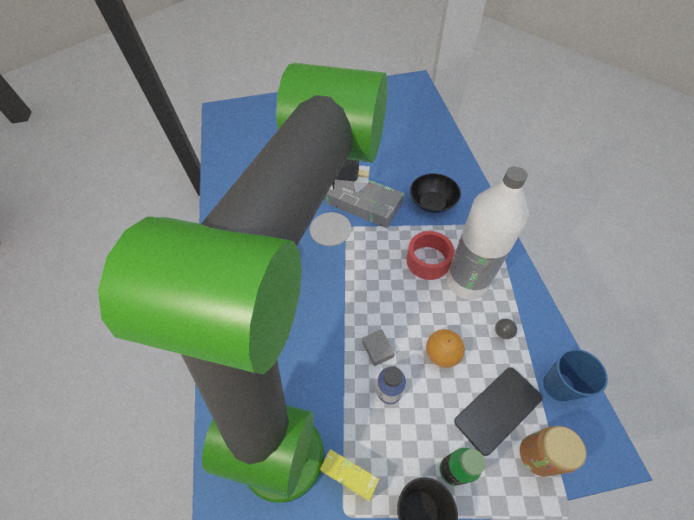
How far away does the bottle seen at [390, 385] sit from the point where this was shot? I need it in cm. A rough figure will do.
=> 61
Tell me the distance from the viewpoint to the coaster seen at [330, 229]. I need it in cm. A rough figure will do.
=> 89
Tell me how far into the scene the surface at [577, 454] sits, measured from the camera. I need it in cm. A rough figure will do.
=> 54
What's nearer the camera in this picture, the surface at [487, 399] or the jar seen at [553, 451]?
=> jar seen at [553, 451]
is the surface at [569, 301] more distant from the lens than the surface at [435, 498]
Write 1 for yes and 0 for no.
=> 1
